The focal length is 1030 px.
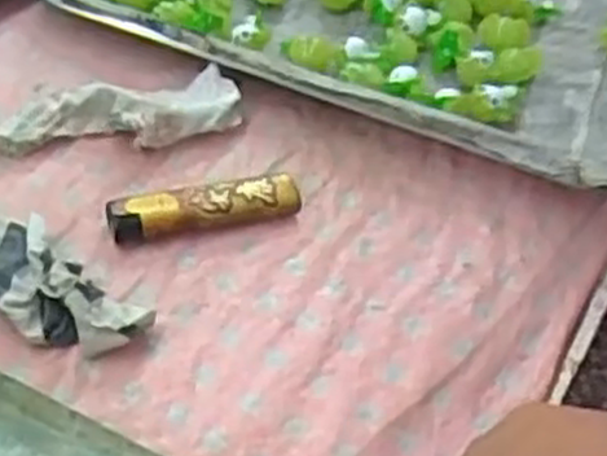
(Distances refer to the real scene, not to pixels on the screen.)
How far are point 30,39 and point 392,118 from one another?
0.577ft

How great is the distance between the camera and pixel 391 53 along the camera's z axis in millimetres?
492

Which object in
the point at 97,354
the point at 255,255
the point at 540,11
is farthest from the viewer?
the point at 540,11

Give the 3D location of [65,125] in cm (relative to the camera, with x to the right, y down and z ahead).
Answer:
(-10.5, -4.6, 44.6)

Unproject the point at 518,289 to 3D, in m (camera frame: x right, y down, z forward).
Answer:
(0.085, 0.025, 0.435)

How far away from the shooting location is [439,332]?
415 millimetres

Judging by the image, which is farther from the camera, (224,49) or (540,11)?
(540,11)

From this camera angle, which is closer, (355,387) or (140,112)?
(355,387)

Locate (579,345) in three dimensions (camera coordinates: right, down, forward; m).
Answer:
(0.108, 0.047, 0.433)

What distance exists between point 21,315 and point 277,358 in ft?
0.323

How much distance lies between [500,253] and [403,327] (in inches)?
2.28

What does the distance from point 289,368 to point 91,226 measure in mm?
103

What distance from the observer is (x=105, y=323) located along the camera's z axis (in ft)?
1.229

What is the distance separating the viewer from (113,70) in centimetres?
48.1

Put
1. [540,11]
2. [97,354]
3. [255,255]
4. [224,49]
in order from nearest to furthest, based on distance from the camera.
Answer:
1. [97,354]
2. [255,255]
3. [224,49]
4. [540,11]

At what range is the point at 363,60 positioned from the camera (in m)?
0.482

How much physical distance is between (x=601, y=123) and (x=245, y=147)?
6.39 inches

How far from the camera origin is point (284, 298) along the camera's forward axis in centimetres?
41.4

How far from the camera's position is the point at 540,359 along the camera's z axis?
0.423 meters

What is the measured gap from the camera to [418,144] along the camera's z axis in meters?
0.475

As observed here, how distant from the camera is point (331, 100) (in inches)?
18.55

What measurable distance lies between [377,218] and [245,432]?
122 mm

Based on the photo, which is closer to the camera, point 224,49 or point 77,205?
point 77,205
